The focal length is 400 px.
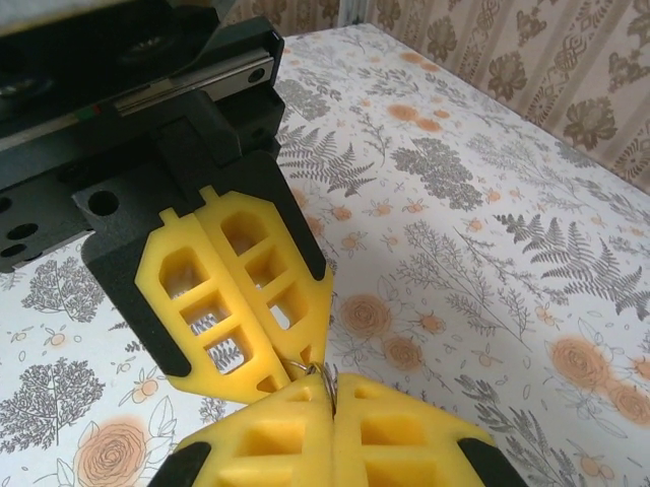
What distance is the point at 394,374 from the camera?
0.29 meters

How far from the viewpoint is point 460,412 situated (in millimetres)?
277

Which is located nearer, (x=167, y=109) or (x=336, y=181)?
(x=167, y=109)

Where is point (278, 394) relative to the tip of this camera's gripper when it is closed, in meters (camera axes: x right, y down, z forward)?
(-0.011, -0.005, -0.013)

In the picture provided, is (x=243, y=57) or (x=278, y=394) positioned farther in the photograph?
(x=243, y=57)

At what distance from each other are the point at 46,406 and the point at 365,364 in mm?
215

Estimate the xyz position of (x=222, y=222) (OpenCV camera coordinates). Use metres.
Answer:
(-0.026, -0.005, 0.100)

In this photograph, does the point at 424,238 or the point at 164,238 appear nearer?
the point at 164,238

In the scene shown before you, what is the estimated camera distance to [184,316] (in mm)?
97

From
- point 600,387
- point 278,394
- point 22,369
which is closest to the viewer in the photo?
point 278,394

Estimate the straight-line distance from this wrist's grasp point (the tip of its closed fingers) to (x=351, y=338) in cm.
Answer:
21.8

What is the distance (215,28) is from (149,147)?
33mm

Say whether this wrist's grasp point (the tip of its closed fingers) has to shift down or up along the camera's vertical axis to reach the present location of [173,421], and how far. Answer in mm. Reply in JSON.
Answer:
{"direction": "down", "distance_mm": 81}

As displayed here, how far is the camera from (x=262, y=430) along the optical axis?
0.07 m

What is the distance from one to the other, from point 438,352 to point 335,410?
0.25 m

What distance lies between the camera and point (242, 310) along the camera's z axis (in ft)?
0.33

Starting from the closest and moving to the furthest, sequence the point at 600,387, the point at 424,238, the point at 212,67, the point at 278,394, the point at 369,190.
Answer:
the point at 278,394 → the point at 212,67 → the point at 600,387 → the point at 424,238 → the point at 369,190

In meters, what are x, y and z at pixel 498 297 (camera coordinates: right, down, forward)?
(0.149, 0.048, 0.346)

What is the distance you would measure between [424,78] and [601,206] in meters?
0.32

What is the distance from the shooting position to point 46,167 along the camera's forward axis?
8.3cm

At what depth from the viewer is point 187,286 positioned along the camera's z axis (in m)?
0.11

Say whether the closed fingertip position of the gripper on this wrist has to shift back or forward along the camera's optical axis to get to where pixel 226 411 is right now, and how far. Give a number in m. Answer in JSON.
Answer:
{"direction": "forward", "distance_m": 0.170}

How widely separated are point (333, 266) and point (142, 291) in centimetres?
26.7

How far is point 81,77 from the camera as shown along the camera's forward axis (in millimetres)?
72

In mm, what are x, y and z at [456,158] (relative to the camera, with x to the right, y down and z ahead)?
(155, -102, 479)

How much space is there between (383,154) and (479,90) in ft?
0.95

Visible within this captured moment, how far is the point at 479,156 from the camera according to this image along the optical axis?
19.15 inches
